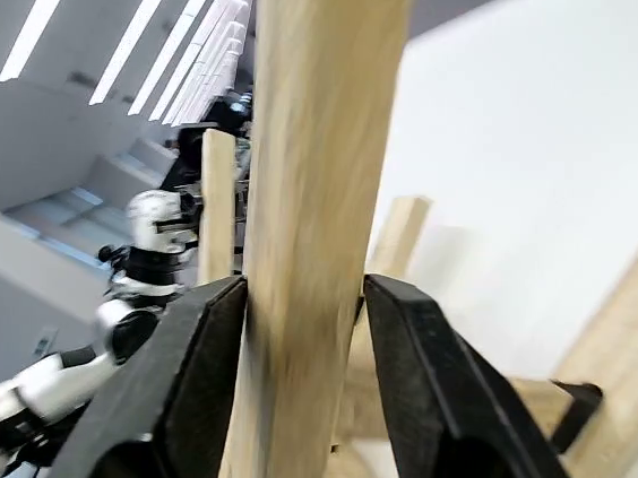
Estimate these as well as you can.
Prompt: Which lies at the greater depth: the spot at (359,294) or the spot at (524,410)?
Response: spot at (359,294)

